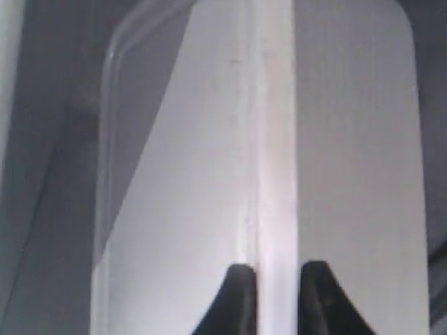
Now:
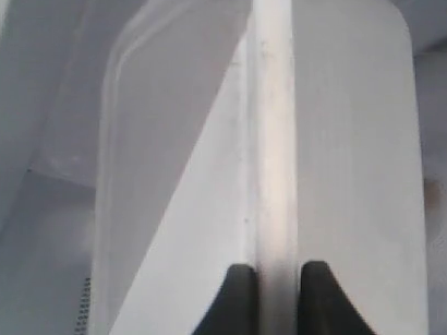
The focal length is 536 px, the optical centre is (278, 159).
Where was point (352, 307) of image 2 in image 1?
on the gripper
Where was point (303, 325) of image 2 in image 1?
on the gripper
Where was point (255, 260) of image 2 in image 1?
moved
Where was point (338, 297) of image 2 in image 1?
on the gripper
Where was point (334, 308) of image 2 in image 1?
on the gripper
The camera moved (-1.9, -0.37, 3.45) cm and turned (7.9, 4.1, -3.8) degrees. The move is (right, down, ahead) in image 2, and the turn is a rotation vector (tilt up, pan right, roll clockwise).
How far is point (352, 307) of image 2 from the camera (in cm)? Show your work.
Match in image 1: it moves with the camera, so can't triangulate
Depth by eye ~ 9.6 cm
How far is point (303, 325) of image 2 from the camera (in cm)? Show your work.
Match in image 1: it moves with the camera, so can't triangulate
Depth by eye ~ 9.2 cm
